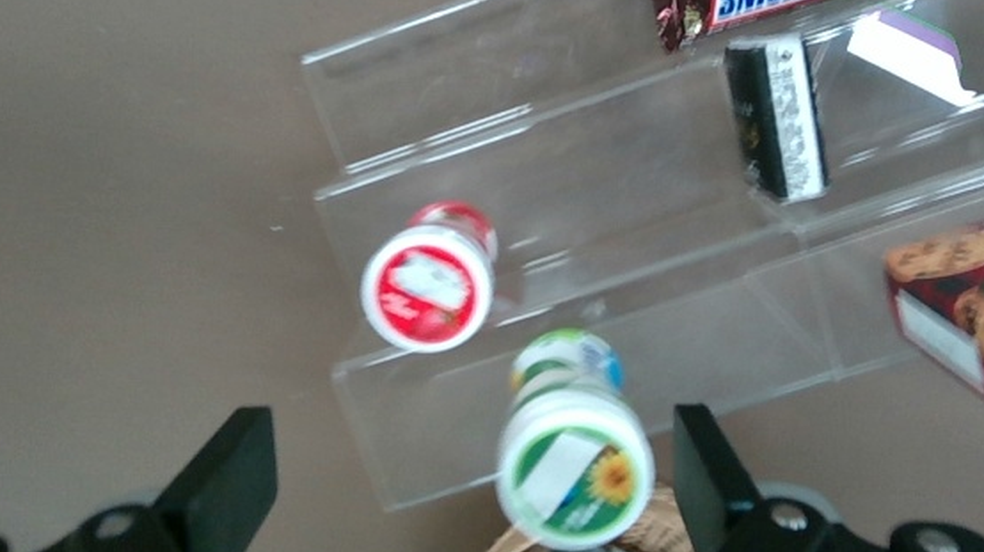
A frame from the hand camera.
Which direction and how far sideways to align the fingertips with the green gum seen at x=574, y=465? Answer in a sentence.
I need to move sideways to line up with the green gum seen at x=574, y=465, and the move is 2.9 centimetres to the right.
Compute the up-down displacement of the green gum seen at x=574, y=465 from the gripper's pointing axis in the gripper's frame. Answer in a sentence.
In the tool frame, the up-or-down offset from the tool line to the green gum seen at x=574, y=465 is 6.0 centimetres down.
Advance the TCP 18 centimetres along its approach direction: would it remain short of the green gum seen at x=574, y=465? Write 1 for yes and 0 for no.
0
